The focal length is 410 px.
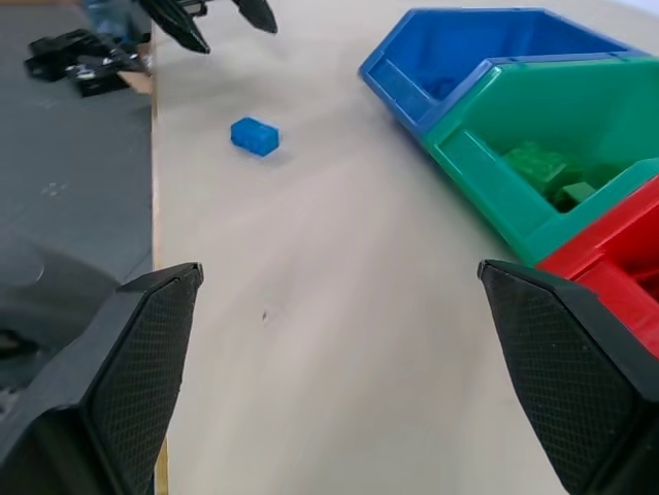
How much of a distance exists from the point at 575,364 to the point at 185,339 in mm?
77

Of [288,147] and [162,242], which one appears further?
[288,147]

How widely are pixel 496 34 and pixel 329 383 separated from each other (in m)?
0.340

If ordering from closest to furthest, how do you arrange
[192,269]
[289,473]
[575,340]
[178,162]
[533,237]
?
[575,340]
[192,269]
[289,473]
[533,237]
[178,162]

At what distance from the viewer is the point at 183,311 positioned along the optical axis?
0.089 meters

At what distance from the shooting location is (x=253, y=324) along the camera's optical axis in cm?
20.6

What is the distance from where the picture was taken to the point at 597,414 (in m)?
0.063

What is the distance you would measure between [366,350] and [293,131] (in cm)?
20.6

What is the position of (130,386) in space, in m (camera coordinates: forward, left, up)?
(0.063, 0.031, -0.022)

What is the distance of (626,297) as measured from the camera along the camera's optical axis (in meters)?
0.177

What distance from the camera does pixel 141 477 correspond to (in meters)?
0.067

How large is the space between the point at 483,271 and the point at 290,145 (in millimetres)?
244

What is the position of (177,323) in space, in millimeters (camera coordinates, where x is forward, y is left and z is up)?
(86, 32, -16)

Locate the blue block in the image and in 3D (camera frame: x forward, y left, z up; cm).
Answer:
(255, 136), at (29.0, 5.3, 8.0)

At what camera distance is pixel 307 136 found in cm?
33.2

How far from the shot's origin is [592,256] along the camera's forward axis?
7.33 inches

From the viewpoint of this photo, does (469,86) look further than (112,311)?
Yes

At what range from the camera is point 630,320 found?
0.175 meters
